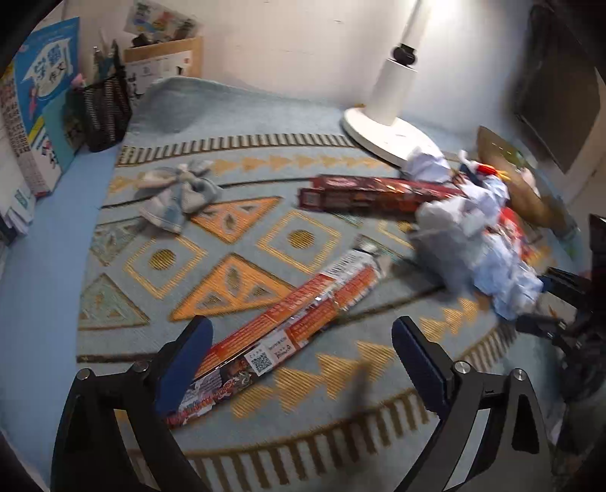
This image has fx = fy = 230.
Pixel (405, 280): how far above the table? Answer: About 0.0cm.
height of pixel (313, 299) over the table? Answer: About 1.7cm.
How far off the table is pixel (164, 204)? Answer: About 1.7cm.
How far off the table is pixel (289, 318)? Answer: About 1.6cm.
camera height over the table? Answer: About 13.4cm.
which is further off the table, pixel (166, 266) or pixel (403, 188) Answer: Pixel (403, 188).
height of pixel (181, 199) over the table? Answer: About 1.5cm.
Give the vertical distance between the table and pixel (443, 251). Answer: About 3.3cm.
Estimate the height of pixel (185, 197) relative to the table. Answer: About 1.5cm.
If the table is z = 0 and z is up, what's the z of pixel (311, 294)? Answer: About 1.7cm.
